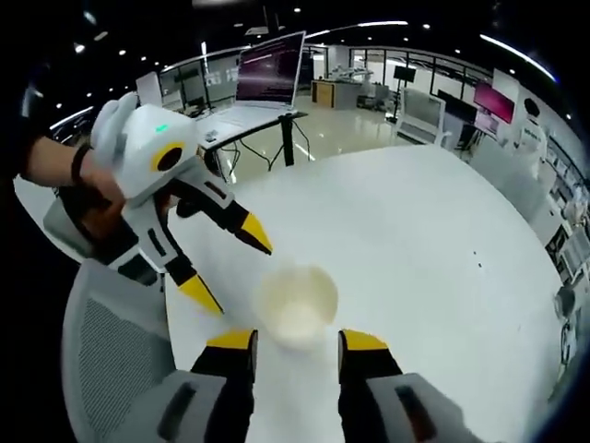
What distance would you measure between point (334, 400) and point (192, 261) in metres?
0.330

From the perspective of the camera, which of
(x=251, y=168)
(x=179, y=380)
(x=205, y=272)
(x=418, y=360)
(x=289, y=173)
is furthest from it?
(x=251, y=168)

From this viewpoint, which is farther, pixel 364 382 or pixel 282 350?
pixel 282 350

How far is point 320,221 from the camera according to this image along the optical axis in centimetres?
38.3

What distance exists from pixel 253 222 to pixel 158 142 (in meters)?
0.125

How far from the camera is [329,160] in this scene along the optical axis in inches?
22.13

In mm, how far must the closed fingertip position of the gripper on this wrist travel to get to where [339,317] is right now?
150

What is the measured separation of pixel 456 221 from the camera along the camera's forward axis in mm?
372

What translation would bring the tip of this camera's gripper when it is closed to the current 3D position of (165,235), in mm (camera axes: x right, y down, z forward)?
(-123, -56, 12)

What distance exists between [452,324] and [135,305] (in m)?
0.543

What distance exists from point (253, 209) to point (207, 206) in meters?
0.237

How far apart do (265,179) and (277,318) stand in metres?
0.365

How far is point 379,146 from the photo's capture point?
2386 mm

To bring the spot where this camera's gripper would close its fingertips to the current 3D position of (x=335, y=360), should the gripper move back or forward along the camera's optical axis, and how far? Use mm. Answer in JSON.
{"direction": "forward", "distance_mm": 86}

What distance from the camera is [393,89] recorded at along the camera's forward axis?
347.7 centimetres

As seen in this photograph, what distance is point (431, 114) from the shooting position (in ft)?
3.654

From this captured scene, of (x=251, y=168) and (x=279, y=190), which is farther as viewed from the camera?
(x=251, y=168)

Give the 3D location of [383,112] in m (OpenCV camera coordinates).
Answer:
(2.361, -3.335, 4.017)

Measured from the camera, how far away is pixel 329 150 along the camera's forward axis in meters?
2.257

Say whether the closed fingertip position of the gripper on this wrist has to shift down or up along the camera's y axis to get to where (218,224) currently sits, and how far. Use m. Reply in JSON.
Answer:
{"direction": "up", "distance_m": 0.068}

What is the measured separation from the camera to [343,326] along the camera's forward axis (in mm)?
246

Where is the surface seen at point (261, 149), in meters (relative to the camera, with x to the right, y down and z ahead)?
(-0.456, -1.161, 2.359)

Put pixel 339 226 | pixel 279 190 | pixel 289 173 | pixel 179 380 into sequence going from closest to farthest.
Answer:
pixel 179 380 < pixel 339 226 < pixel 279 190 < pixel 289 173

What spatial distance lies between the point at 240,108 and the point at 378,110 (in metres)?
5.096

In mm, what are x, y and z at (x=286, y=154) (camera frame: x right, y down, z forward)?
(-37, -317, 702)

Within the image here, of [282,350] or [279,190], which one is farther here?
[279,190]

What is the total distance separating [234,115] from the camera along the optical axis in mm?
488
